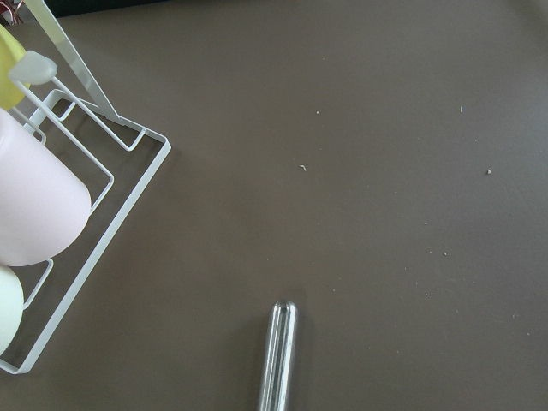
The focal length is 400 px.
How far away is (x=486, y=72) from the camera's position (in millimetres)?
421

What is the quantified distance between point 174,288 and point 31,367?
4.91 inches

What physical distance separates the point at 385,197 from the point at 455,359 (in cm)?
14.7

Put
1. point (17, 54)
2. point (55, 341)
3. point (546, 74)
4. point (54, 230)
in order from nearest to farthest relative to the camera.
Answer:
point (54, 230) < point (17, 54) < point (55, 341) < point (546, 74)

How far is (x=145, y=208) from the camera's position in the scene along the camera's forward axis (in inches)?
14.27

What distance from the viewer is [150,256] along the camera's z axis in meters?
0.347

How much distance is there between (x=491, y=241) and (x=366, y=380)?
0.548ft

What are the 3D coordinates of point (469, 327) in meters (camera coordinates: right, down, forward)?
(0.163, 0.100, 0.332)

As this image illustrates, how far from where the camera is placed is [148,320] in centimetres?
32.9

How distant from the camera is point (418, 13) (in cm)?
44.8

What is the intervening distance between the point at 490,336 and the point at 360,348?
11.0 cm

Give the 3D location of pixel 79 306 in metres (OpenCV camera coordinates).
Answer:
(-0.162, 0.083, 0.331)

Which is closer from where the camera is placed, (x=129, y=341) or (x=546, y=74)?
(x=129, y=341)

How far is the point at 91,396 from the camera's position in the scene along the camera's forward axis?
30.8cm

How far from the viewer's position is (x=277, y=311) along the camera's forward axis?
12.59 inches

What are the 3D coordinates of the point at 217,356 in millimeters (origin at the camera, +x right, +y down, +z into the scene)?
(-45, 120, 320)

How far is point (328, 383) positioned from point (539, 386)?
0.558 ft

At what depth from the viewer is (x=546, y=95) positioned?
16.26 inches

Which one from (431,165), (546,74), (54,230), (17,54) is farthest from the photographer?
(546,74)

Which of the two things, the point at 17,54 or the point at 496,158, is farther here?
the point at 496,158

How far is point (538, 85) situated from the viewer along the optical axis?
16.42 inches

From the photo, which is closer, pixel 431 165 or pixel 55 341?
pixel 55 341

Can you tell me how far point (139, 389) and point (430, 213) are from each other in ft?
0.948
